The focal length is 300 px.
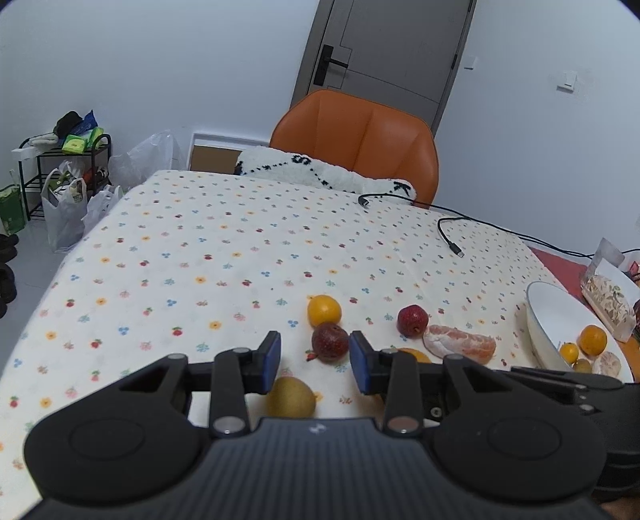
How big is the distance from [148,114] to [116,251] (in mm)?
1535

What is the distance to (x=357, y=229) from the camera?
365mm

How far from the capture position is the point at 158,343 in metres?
0.16

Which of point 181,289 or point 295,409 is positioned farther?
point 181,289

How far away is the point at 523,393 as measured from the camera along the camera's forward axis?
6.1 centimetres

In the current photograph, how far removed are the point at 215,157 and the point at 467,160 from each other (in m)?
1.31

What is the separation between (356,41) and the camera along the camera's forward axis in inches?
48.75

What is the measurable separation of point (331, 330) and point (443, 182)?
1.62 metres

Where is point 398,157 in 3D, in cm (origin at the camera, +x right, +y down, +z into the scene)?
(23.2, -31.5, 79.3)

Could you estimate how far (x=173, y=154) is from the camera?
125.9 centimetres

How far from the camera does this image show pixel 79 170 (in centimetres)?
114.1

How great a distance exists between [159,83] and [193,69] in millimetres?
199

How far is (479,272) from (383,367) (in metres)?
0.32

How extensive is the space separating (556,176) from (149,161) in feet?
5.80

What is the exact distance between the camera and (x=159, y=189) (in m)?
0.33

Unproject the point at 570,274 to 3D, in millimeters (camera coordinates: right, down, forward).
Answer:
(595, 17, 511)

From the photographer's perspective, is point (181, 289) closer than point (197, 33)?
Yes

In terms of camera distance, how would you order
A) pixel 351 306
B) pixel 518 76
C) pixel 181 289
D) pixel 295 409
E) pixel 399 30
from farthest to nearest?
1. pixel 399 30
2. pixel 518 76
3. pixel 351 306
4. pixel 181 289
5. pixel 295 409

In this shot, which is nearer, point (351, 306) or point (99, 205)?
point (351, 306)

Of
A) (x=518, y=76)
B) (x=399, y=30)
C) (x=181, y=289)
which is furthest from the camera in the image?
(x=399, y=30)

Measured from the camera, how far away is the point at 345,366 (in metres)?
0.19

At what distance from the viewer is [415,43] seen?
4.141 ft

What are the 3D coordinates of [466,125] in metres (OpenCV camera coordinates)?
(0.810, -0.776, 1.340)
